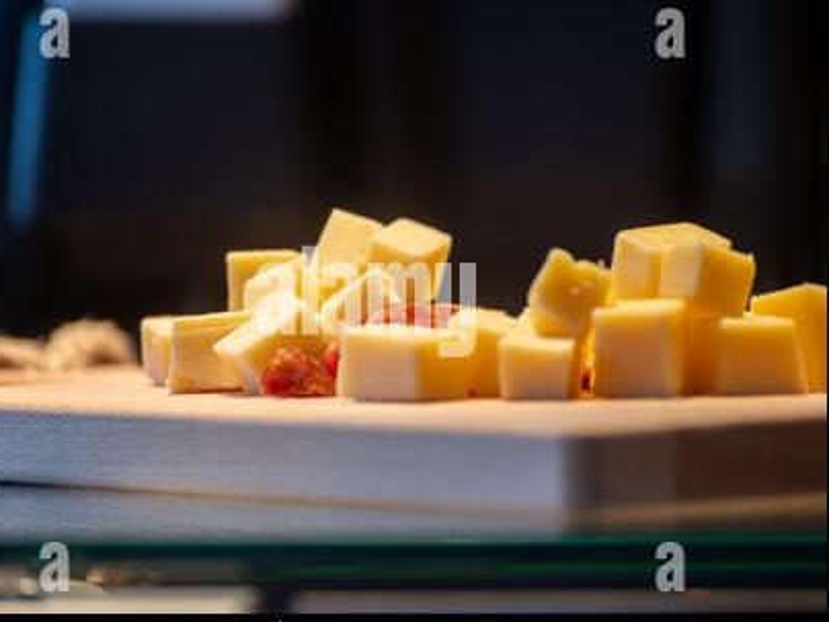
| viewer distance to the cheese cube @ (401, 364) (centimetres) | 45.8 |
| viewer distance to pixel (1, 493) (centimetres) | 47.5 |
| viewer distance to pixel (230, 551) (centimetres) | 38.5 |
| viewer distance to pixel (263, 501) (centimetres) | 42.7 |
| viewer distance to pixel (491, 485) (centimetres) | 39.6 |
| Distance (pixel (1, 493), pixel (263, 501)) (centimetres) | 7.2 |
